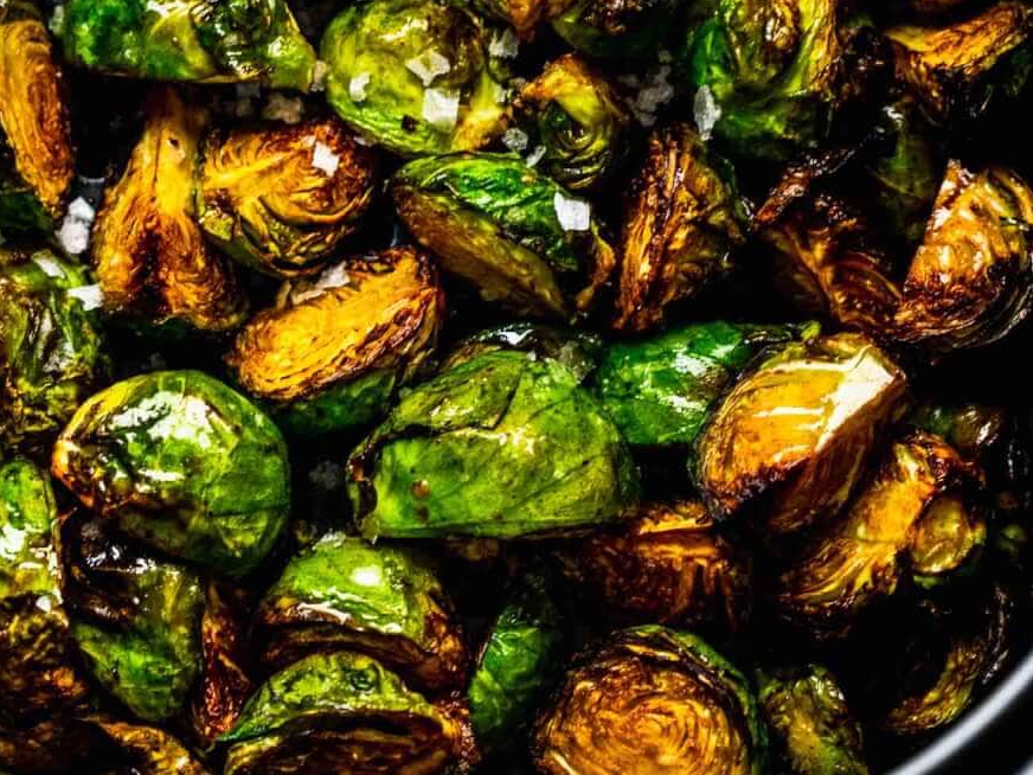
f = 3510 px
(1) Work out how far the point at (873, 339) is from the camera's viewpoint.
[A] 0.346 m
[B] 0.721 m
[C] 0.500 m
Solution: [C] 0.500 m
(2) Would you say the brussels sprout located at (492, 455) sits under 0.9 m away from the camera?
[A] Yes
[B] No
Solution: [A] Yes
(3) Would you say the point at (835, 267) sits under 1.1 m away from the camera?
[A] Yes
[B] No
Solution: [A] Yes
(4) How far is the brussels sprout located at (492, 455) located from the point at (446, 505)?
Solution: 0.010 m
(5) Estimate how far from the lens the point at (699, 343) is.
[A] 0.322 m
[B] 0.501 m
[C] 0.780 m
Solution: [B] 0.501 m
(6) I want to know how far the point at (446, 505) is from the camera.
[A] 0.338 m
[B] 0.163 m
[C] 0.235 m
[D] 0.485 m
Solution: [D] 0.485 m
